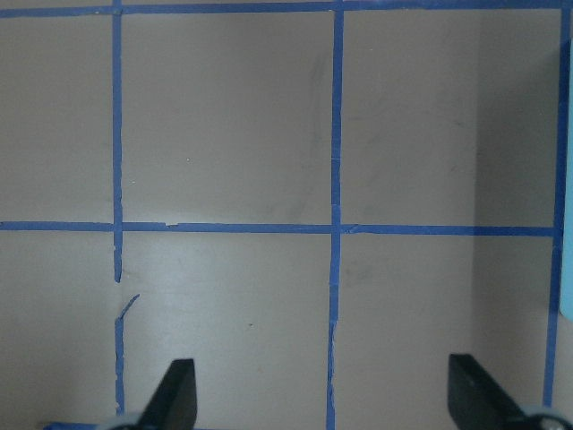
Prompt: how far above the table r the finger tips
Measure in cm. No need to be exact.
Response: 31 centimetres.

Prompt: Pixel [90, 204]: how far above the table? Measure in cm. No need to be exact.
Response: 0 centimetres.

